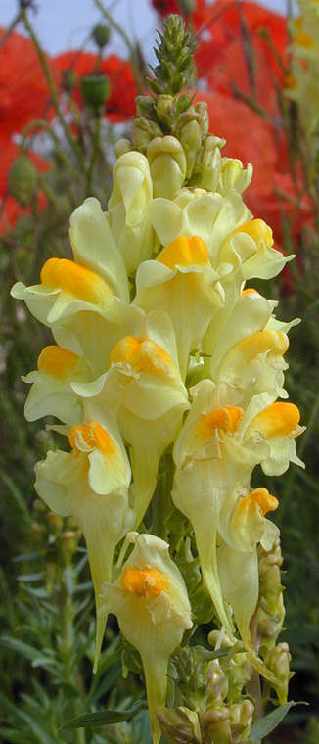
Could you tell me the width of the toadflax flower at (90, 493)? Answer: Approximately 11 millimeters.
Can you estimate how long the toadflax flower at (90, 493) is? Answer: 33 millimeters.
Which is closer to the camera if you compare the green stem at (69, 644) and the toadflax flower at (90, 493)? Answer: The toadflax flower, I think.
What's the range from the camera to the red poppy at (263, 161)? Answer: I'd say 379 millimeters.
